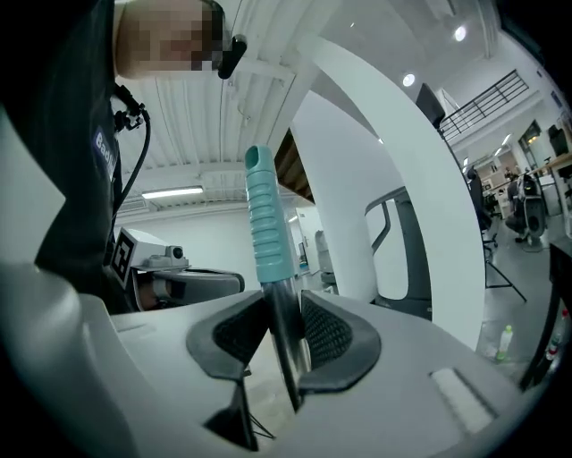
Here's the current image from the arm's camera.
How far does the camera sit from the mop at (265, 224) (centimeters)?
8.4 cm, roughly.

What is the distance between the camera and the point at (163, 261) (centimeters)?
Maybe 14.8 cm.

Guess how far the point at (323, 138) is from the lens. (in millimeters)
I'd say 1555 mm.

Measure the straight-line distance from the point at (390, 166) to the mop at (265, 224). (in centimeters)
About 329.9 cm apart.

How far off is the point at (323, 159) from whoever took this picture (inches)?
Its depth is about 55.5 in.

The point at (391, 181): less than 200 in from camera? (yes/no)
Yes

